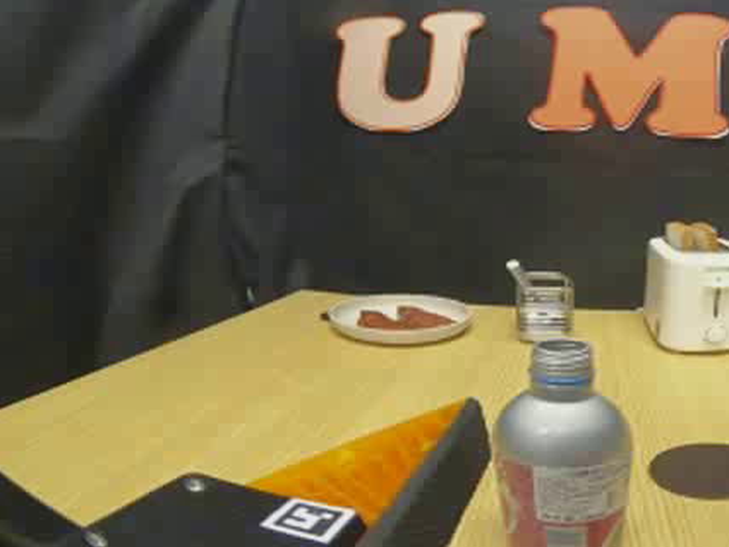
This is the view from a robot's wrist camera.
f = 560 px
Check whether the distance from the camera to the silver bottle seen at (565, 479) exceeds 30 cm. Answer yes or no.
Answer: no
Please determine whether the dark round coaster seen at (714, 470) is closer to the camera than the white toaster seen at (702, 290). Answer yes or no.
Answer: yes
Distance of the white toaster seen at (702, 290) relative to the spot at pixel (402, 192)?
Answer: approximately 54.8 cm
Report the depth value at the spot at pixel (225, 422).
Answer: approximately 48.1 cm
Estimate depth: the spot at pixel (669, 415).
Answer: approximately 41.3 cm
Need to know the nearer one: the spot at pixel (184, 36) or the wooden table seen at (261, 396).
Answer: the wooden table seen at (261, 396)
